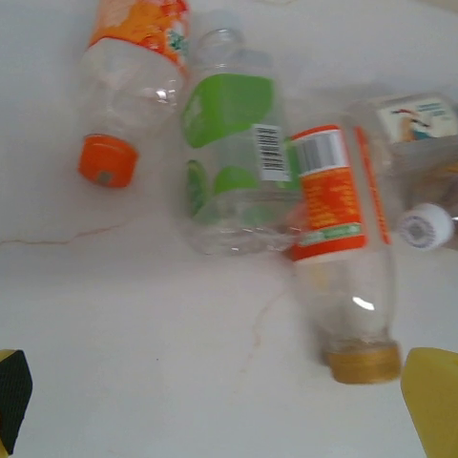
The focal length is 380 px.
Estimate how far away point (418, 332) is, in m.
0.272
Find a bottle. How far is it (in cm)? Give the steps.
Location: (135, 59)
Edge pixels: (83, 91), (178, 94)
Span in the image = sqrt((178 - 83)^2 + (94 - 91)^2) = 95 px
Actual span: about 5.2 cm
Depth = focal length * actual span / span in the image = 380 * 5.2 / 95 = 20.8 cm
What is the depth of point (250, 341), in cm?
22.5
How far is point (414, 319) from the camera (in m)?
0.276
